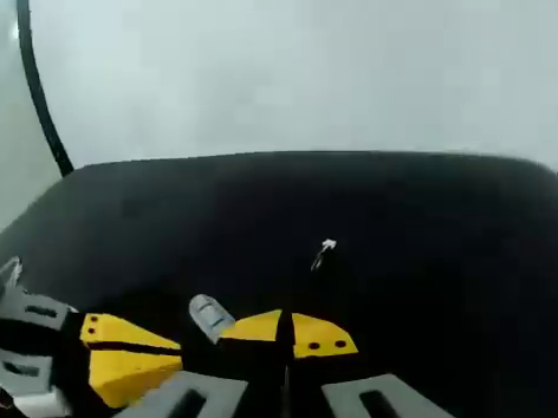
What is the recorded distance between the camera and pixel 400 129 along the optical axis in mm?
262

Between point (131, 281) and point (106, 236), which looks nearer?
point (131, 281)

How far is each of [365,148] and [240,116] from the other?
0.176 m

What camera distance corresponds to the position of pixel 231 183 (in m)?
0.295

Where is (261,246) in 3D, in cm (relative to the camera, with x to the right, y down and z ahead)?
(-1.4, 3.0, 20.0)

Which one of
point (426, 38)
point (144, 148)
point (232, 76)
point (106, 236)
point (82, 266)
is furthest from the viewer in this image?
point (144, 148)

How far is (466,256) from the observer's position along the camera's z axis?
0.140m

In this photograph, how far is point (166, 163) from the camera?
1.358ft

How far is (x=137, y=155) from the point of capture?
475 millimetres

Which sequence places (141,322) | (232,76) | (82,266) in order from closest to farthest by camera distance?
(141,322) < (82,266) < (232,76)

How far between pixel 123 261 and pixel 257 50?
284mm

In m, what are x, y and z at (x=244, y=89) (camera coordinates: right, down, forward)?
(-0.048, -0.158, 0.303)

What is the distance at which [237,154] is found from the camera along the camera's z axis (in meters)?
0.371

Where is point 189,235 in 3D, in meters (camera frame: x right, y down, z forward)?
(-0.086, 0.026, 0.230)

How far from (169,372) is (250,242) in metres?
0.127

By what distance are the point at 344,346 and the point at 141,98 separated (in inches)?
18.63

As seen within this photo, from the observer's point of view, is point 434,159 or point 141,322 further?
point 434,159

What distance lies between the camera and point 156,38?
28.5 centimetres

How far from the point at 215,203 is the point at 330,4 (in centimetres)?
25.6

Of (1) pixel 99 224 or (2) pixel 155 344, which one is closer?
(2) pixel 155 344

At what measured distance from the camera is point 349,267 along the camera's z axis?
6.47 inches

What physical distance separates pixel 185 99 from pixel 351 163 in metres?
0.268

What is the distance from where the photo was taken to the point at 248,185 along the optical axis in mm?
283
